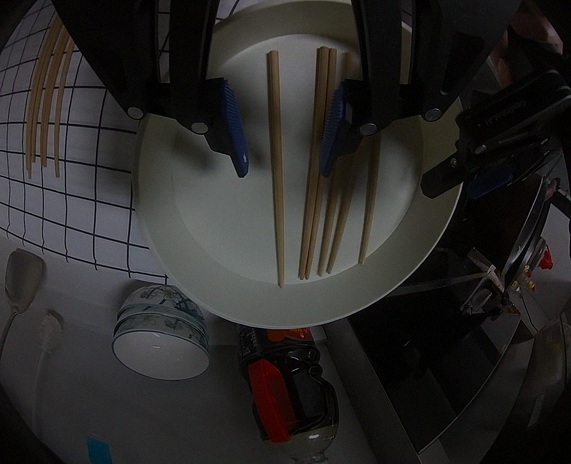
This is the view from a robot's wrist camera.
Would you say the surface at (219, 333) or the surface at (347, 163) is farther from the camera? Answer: surface at (219, 333)
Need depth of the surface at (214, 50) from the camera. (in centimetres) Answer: 10.2
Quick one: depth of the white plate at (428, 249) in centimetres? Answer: 21.5
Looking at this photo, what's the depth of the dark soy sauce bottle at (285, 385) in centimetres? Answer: 18.9
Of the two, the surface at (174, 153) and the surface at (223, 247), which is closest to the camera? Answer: surface at (174, 153)
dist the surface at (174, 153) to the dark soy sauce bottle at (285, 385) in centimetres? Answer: 25.0
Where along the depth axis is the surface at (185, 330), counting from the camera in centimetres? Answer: 18.6
